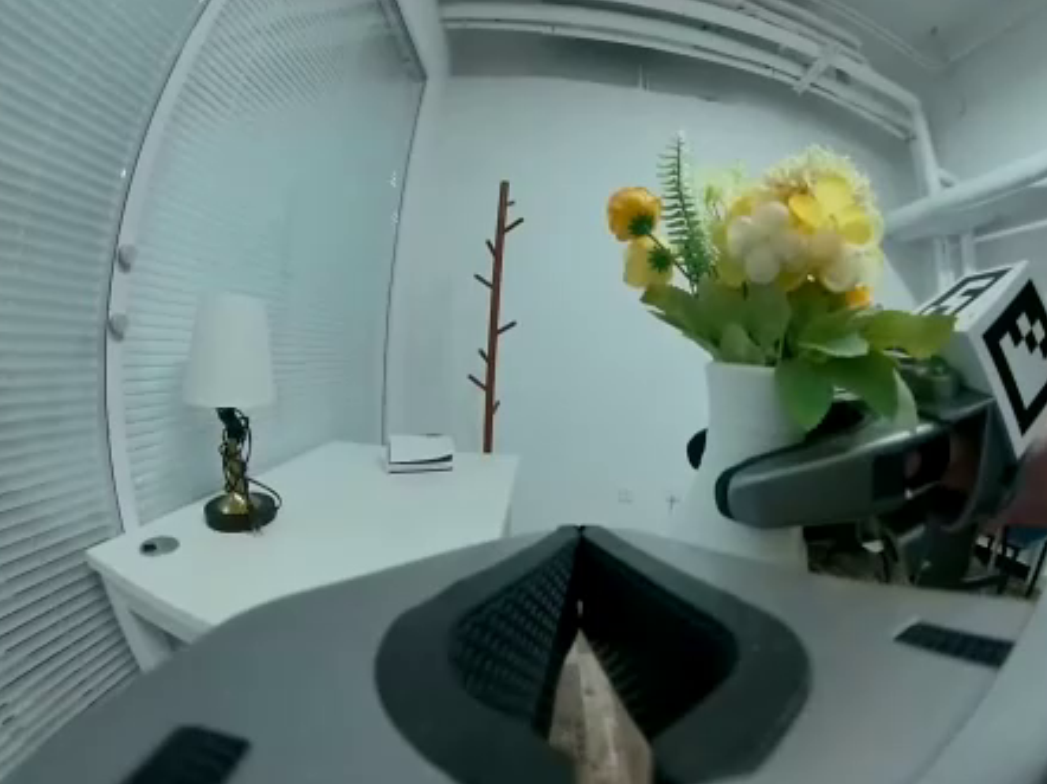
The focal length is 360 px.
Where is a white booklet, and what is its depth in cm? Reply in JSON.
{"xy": [410, 455], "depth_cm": 80.5}
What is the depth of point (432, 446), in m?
0.85
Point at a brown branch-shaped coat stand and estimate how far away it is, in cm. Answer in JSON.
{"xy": [505, 228], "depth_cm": 129.5}
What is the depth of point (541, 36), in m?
1.73
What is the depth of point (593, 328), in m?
1.70
